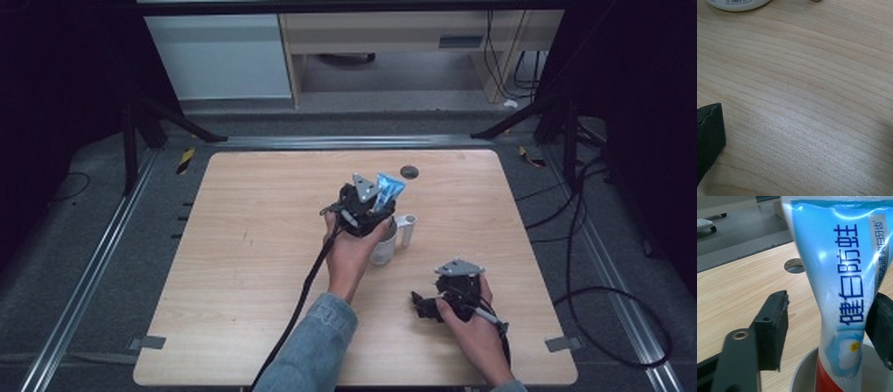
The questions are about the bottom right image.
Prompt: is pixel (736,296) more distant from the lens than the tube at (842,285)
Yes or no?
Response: yes

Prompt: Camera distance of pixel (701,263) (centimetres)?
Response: 147.3 cm from the camera.

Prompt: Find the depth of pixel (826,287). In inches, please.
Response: Looks like 2.9 in.

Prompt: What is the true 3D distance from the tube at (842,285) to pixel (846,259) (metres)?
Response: 0.011 m or so.

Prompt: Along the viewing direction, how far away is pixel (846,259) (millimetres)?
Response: Estimated at 72 mm.

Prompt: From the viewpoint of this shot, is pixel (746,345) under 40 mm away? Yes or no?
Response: no

